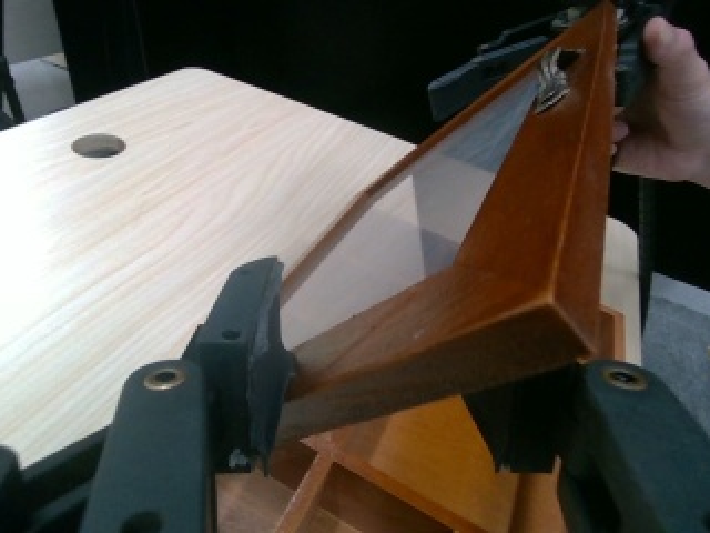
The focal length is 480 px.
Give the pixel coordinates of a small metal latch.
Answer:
(551, 76)

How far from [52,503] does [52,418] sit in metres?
0.234

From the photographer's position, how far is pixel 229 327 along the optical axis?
7.5cm

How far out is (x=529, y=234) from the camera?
0.073m

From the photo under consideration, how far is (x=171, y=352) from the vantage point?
29.6 centimetres

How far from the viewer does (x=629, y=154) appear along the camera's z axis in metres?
0.360

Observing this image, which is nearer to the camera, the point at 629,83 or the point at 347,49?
the point at 629,83

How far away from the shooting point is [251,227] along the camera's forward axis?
1.346ft

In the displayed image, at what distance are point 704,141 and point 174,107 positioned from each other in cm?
50.7

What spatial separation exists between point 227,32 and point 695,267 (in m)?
1.566

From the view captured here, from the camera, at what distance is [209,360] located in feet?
0.234

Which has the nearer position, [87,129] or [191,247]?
[191,247]

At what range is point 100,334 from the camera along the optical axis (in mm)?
295

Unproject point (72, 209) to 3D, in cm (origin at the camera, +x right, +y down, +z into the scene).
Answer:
(-23.4, -4.7, 37.9)

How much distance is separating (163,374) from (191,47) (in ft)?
5.178

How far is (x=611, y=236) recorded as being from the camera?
0.530 meters

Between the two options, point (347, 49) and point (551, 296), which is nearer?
point (551, 296)

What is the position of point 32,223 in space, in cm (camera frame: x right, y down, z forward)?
(-25.4, -3.4, 35.7)
